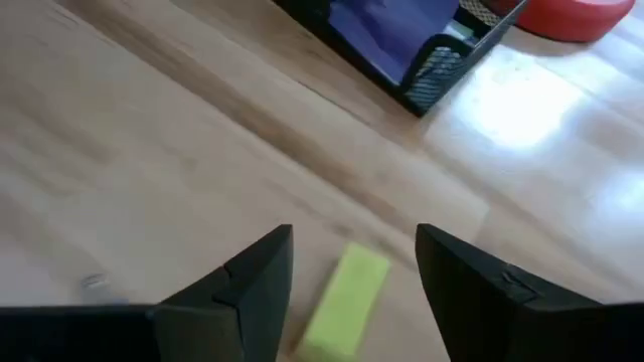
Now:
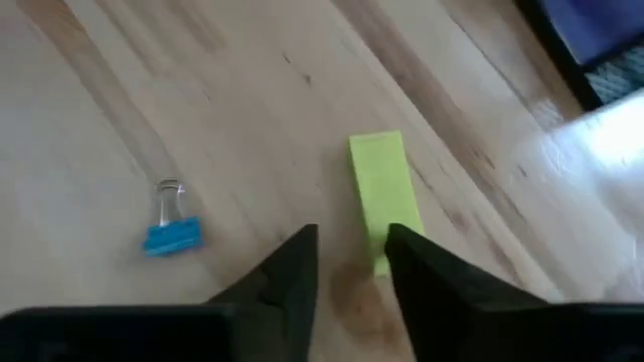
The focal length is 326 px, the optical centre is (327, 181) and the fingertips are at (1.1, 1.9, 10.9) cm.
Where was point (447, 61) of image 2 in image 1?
[306, 116]
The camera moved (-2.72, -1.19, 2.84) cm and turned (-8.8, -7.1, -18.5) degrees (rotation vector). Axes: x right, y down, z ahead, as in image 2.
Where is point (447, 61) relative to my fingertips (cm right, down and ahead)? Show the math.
In image 1: (306, 116)
Lens distortion: small
With the camera's turn undone = (306, 116) rotated by (8.8, 7.1, 18.5) degrees = (377, 65)
Disparity in x = 377 − 447 = -70 px
Pixels from centre = 377 − 327 = 50 px
Depth = (focal length × move right − pixels from centre × move ahead) ÷ disparity = (326 × (-2.72) − 50 × 2.84) ÷ (-70) = (-886.72 − 142) ÷ (-70) = -1028.72 ÷ (-70) = 14.7 cm
Right of the camera = (x − centre x) × depth ÷ focal length = (447 − 327) × 14.7 ÷ 326 = 5.4 cm
Down from the camera = (y − centre y) × depth ÷ focal length = (61 − 181) × 14.7 ÷ 326 = -5.4 cm
Offset = (right, down, depth) − fingertips = (5.4, -5.4, 14.7) − (1.1, 1.9, 10.9) = (4.3, -7.3, 3.8) cm
If I closed now, would that point be between the fingertips? no
